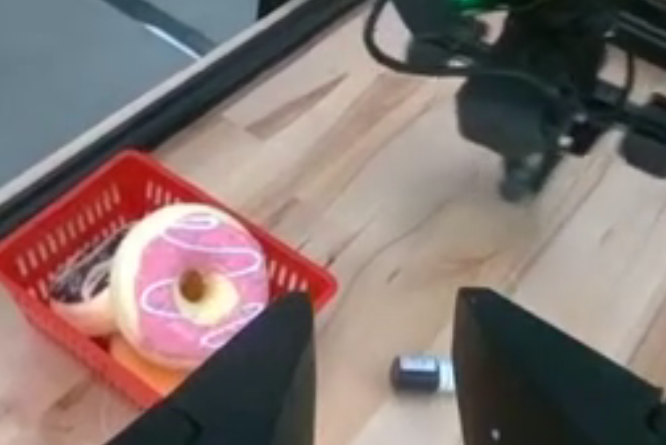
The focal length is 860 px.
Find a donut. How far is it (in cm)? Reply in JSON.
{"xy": [190, 275], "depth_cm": 42.6}
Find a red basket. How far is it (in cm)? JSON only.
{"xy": [132, 183], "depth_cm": 50.2}
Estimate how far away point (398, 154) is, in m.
0.610
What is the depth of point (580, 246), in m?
0.567
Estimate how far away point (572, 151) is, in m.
0.528
